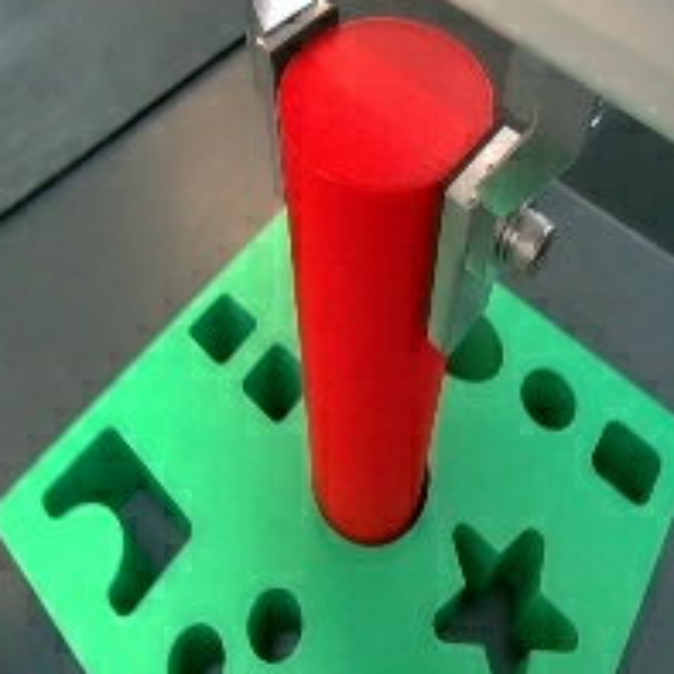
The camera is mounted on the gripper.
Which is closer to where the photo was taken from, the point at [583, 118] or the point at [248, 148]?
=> The point at [583, 118].
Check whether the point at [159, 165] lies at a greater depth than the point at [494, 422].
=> Yes.
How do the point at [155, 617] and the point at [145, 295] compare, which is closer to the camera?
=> The point at [155, 617].
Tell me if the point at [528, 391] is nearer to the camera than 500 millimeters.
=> Yes.
